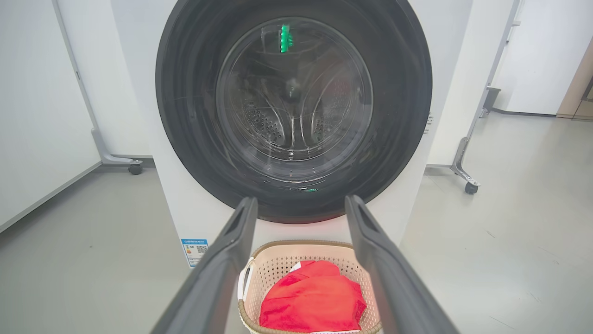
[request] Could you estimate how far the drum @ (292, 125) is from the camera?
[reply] 48.1cm
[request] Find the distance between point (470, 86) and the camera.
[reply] 96.2cm
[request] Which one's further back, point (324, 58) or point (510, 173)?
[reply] point (510, 173)
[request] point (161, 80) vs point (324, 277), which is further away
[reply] point (324, 277)
